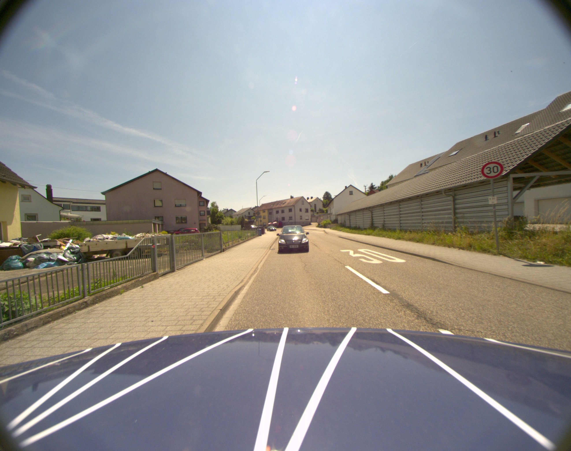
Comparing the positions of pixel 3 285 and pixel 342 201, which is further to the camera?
pixel 342 201

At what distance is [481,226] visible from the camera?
30.4ft

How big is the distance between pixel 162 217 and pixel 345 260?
33996 millimetres

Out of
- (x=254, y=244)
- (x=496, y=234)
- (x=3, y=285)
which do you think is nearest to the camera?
(x=3, y=285)

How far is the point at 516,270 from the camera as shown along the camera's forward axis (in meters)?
5.66

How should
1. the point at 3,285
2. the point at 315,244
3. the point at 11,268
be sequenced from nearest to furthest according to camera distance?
the point at 3,285, the point at 11,268, the point at 315,244

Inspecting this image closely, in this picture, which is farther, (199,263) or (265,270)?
(199,263)

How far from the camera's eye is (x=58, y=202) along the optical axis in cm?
4501

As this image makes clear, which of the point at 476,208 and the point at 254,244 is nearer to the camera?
the point at 476,208

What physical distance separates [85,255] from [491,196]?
19.6m

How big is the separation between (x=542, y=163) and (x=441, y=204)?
481cm

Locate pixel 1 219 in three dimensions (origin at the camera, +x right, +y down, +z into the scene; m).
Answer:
(-14.51, -0.45, 10.20)

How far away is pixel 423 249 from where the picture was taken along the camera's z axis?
31.6 feet

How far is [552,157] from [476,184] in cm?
466

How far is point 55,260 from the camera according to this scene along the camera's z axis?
926cm

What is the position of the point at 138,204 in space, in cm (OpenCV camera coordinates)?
(-2347, -375, 3170)

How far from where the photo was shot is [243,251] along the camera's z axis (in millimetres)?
13230

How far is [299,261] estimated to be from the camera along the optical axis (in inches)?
354

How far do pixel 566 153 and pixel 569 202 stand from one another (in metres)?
12.6

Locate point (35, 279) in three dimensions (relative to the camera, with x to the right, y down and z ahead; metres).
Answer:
(-7.94, 1.64, 6.33)

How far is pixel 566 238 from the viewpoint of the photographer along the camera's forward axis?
603 centimetres

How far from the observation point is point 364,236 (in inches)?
741

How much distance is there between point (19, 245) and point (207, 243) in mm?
9675
